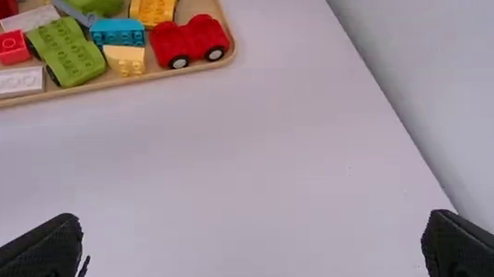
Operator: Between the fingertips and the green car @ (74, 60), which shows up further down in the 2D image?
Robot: the fingertips
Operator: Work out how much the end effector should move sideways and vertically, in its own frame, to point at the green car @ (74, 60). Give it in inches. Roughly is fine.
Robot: 8 in left and 3 in down
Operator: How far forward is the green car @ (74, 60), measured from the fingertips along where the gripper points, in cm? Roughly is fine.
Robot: 33 cm
